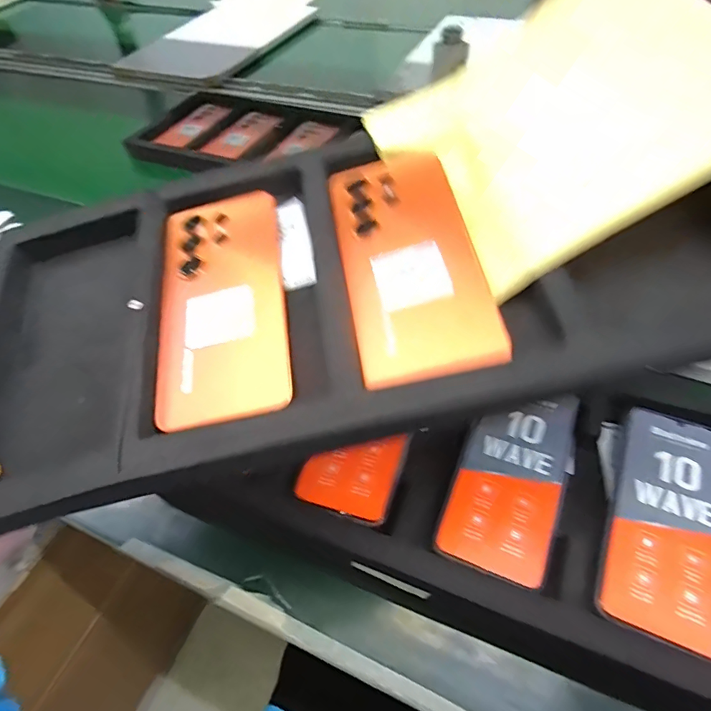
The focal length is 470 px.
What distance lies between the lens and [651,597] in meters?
0.313

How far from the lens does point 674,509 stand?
1.132 feet

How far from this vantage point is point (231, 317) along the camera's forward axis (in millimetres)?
286

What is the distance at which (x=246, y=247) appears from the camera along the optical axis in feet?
1.042

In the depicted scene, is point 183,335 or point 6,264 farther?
point 6,264

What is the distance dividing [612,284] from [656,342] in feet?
0.220

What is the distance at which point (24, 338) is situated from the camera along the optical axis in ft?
1.061

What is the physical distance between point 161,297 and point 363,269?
129 mm

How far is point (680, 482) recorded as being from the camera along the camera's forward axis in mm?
356

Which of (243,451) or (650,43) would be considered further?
(650,43)

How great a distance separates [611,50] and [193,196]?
275 mm

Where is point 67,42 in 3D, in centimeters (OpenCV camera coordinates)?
(-92.5, -100.5, 151.7)

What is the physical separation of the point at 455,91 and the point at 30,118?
1.398m

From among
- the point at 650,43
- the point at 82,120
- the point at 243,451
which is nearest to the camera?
the point at 243,451

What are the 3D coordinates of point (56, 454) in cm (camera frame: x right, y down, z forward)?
(-16.4, 5.4, 26.0)

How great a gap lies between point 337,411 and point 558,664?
23.7 centimetres

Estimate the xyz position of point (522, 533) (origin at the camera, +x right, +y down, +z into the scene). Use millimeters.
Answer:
(121, 129, 343)

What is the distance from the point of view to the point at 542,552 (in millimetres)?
334

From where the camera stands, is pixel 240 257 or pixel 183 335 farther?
pixel 240 257

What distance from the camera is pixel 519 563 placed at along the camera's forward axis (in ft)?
1.087

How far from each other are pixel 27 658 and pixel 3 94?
4.347 feet

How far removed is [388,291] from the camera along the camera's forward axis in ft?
0.890

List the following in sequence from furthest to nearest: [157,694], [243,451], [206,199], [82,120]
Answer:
[82,120] > [157,694] > [206,199] > [243,451]
